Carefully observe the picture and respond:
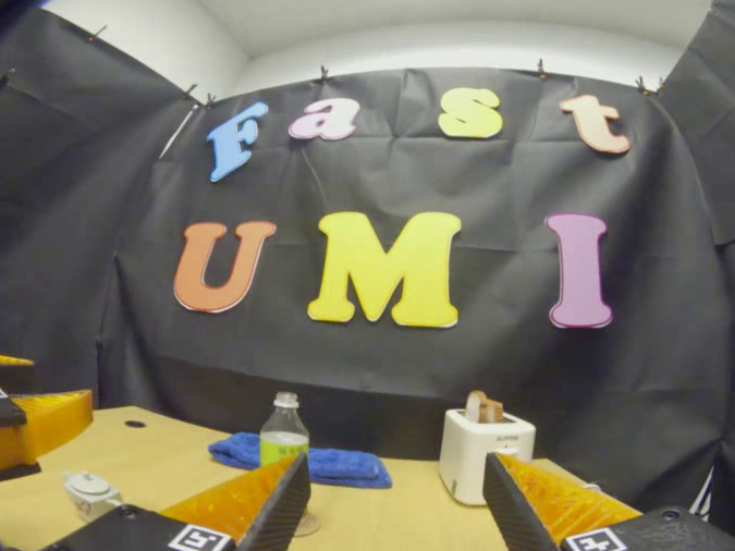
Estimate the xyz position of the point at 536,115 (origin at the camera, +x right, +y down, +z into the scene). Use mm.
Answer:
(544, -629, 968)

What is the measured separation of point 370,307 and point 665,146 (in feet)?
3.665

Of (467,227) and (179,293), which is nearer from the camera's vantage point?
(467,227)

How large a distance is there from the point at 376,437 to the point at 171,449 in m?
0.466

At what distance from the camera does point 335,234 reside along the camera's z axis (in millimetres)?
923

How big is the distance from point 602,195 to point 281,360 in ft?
3.141

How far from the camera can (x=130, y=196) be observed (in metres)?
1.183

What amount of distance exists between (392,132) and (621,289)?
0.859 m

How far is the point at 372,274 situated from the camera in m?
0.851

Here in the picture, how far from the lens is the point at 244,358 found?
83.1 centimetres

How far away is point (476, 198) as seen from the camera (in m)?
0.878

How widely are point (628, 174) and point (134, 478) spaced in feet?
4.487

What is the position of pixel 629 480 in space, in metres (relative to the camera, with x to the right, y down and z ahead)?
(0.574, 0.506, 0.477)

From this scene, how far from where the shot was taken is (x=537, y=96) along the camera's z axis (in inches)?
40.00

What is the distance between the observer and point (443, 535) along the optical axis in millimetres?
342

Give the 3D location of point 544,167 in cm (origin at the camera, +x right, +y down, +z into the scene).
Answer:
(49.3, -36.4, 86.4)

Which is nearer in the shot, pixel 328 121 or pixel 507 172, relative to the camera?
pixel 507 172

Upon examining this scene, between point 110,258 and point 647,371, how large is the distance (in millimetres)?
1708

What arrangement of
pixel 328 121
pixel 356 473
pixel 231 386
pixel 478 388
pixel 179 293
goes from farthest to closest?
pixel 328 121, pixel 179 293, pixel 231 386, pixel 478 388, pixel 356 473

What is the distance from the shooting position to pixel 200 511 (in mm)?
80

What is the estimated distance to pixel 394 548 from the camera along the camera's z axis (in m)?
0.308

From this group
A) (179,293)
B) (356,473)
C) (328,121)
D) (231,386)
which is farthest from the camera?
(328,121)
